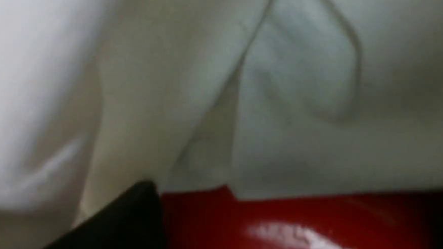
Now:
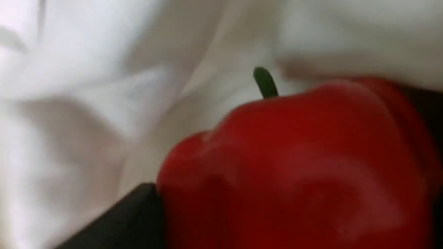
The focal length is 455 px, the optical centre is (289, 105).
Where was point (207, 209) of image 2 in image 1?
moved
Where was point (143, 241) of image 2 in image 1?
on the gripper
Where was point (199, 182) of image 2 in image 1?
moved
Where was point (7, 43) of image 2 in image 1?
out of view
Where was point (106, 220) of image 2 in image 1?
on the gripper
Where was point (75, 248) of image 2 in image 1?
on the gripper
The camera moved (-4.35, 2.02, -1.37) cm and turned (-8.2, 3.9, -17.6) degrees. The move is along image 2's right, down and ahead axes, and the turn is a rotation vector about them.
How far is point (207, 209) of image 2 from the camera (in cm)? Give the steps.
Match in image 1: it moved, so can't triangulate
Depth ≈ 10.2 cm
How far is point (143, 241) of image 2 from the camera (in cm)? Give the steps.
Match in image 1: it moves with the camera, so can't triangulate
Depth ≈ 10.2 cm
